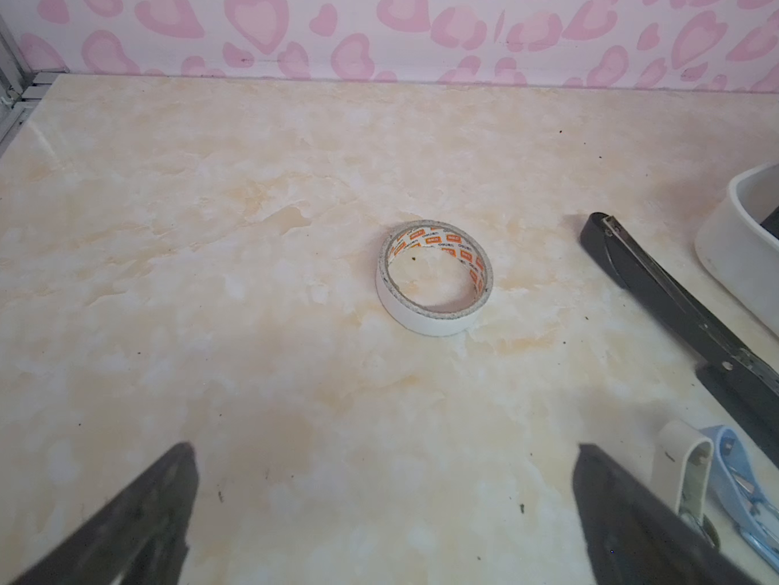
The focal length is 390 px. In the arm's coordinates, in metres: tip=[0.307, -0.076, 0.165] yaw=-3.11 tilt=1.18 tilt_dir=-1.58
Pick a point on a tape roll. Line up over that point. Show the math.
Tape roll: at (428, 233)
Where the gripper would land: (349, 542)
Error right in the picture ≈ 0.058 m
Error up in the picture ≈ 0.202 m
Picture right, in the arm's axes = (cos(yaw), sin(yaw)) = (cos(-3.11), sin(-3.11)) = (-1.000, -0.032)
Picture up, in the arm's axes = (-sin(yaw), cos(yaw)) = (0.032, -1.000)
Move = error right × picture right + error up × picture up = 0.058 × (-1.000, -0.032) + 0.202 × (0.032, -1.000) = (-0.052, -0.204) m
Goal = tip + move = (0.307, -0.076) + (-0.052, -0.204) = (0.255, -0.280) m
Distance to move = √((-0.052)² + (-0.204)²) = 0.211 m
Lined up already (within 0.02 m)? 0.211 ≥ 0.02, so no
